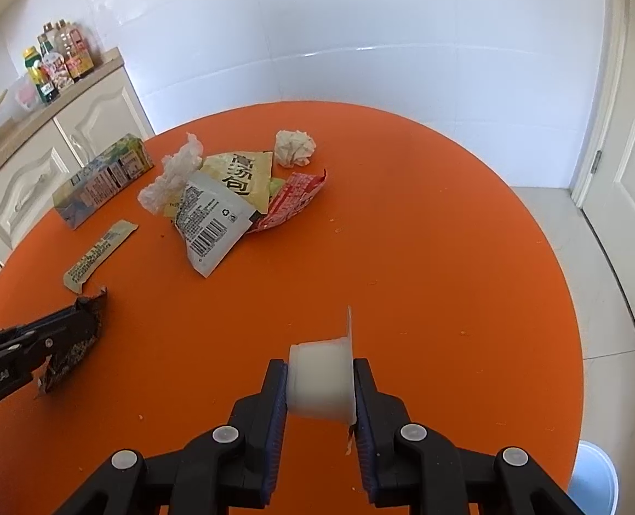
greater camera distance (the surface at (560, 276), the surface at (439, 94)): surface at (439, 94)
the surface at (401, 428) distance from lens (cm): 7.5
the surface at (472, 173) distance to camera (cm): 24.2
